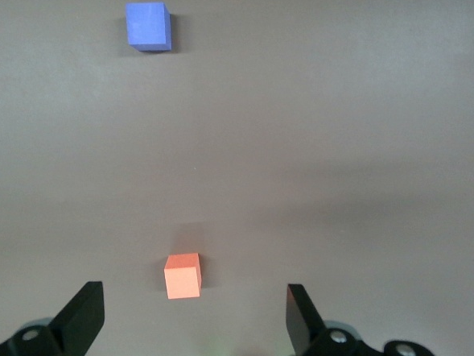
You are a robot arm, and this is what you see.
Operator: From what the wrist cam shows, up or down to be dead-on the purple block at column 148, row 26?
Robot: up
Operator: Euclidean distance, fingertips → the orange block at column 183, row 275? [millimeters] A rough figure will do.
Robot: 441 millimeters
Operator: How far ahead, along the approach direction, is the purple block at column 148, row 26 from the gripper fingers? [millimeters] A rough figure will do.
Robot: 347 millimeters
Operator: Looking at this frame, should the TCP go left to align with the purple block at column 148, row 26? Write 1 for yes and 0 for no.
Robot: 1
